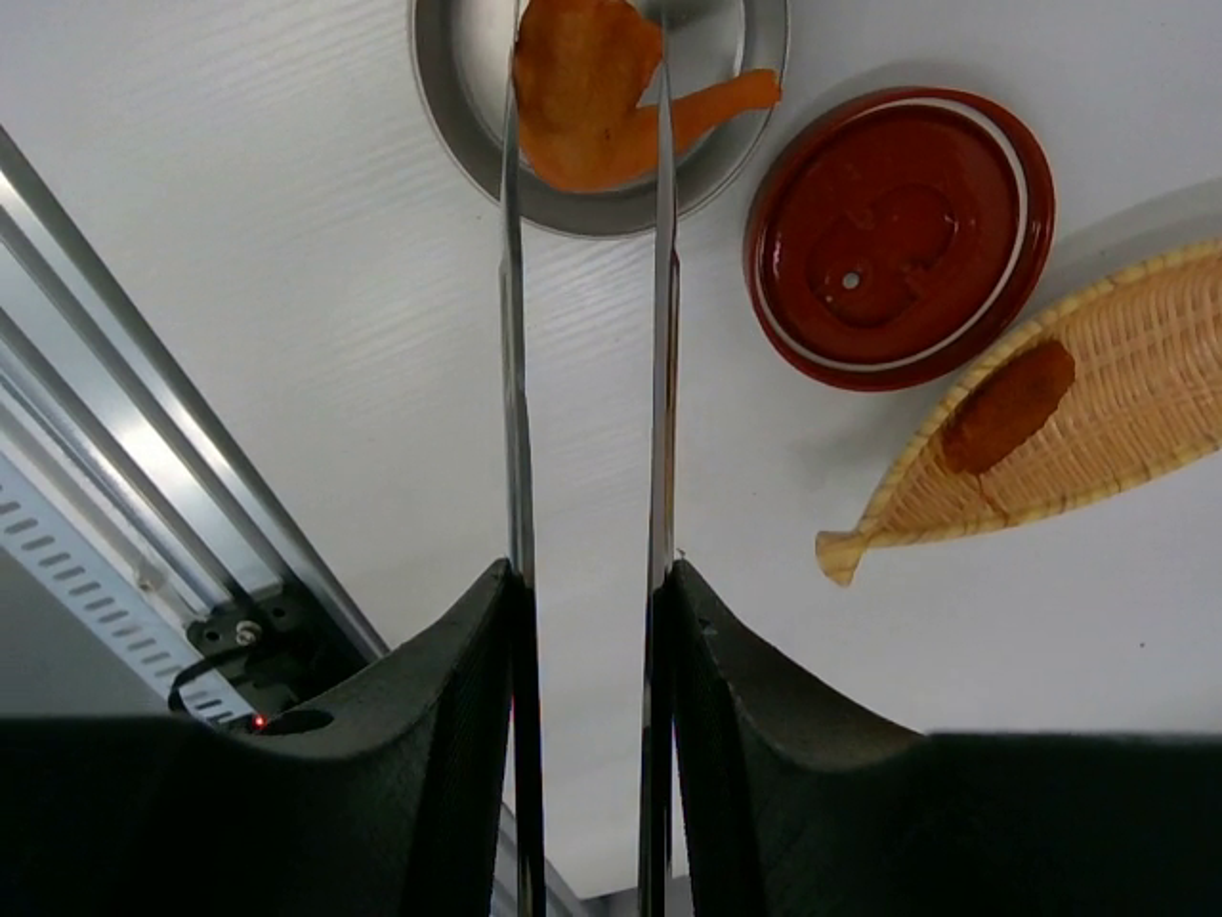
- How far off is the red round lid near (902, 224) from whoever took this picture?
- ~29.1cm
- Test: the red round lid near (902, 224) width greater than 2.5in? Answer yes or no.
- yes
